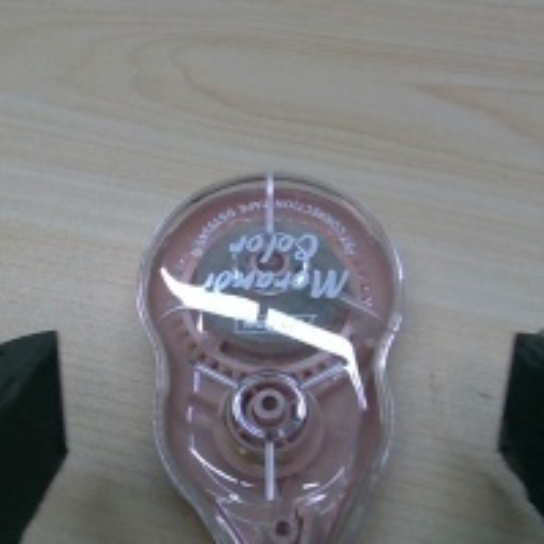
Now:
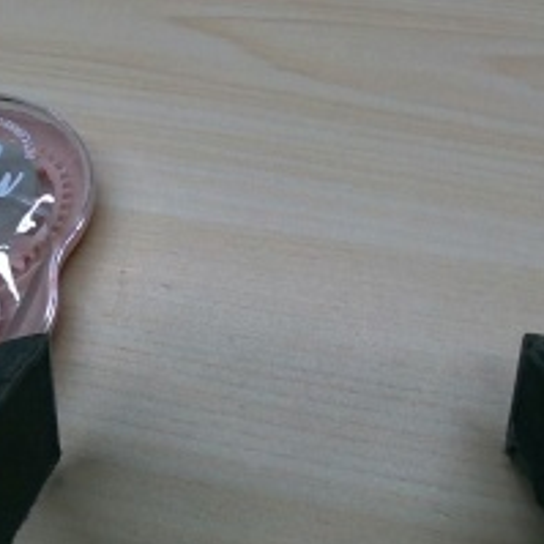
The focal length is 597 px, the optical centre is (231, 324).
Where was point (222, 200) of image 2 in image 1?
[522, 298]
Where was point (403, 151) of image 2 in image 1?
out of view
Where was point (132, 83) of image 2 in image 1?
[393, 157]
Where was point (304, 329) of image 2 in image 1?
out of view
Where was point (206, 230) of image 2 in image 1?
[513, 332]
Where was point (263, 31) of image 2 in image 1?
[521, 105]
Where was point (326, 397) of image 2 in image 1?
out of view
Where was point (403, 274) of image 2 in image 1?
out of view
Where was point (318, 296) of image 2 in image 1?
out of view
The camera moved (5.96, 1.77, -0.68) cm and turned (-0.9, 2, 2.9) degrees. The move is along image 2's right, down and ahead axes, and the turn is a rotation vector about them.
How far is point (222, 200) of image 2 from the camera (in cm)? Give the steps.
Match in image 1: (522, 298)
Lens distortion: small
Without the rotation = (522, 298) rotated by (0.9, -2, -2.9) degrees = (495, 275)
Parallax in x = 495 - 222 = 273 px
Pixels from centre = 495 - 231 = 264 px
Depth = (focal length * move right - pixels from centre * move ahead) / parallax = (597 * 5.96 - 264 * (-0.68)) / 273 = (3558.12 - (-179.52)) / 273 = 3737.64 / 273 = 13.7 cm
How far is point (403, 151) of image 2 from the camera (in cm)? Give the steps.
Match in image 1: out of view, so can't triangulate
Depth ≈ 14.2 cm
